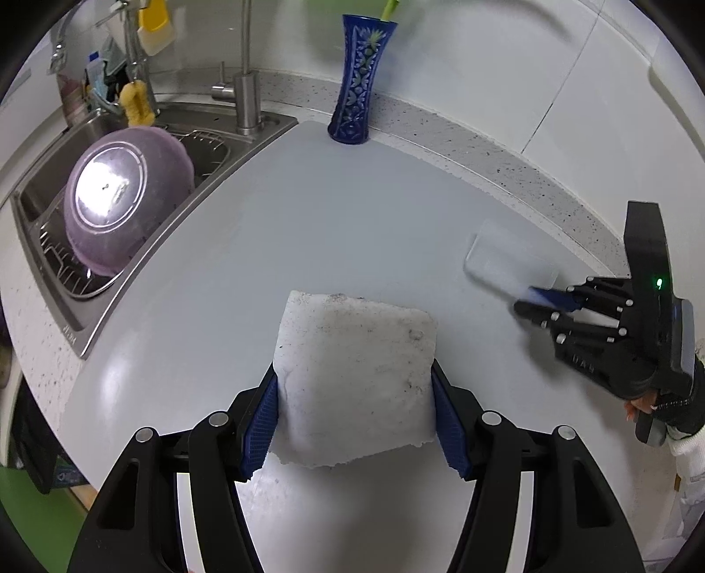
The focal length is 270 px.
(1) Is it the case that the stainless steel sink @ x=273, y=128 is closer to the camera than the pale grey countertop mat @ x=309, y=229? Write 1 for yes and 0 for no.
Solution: 0
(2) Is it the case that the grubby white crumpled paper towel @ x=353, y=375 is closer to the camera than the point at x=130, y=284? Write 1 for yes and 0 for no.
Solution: 1
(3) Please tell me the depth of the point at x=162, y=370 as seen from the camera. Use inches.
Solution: The distance from the camera to the point at x=162, y=370 is 6.3in.
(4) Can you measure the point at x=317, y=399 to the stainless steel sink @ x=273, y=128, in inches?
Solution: A string stretched from the point at x=317, y=399 to the stainless steel sink @ x=273, y=128 would measure 14.1in.
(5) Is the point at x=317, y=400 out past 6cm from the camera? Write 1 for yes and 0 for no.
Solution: 1
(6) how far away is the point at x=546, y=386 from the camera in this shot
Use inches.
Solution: The point at x=546, y=386 appears at a camera distance of 8.2in.
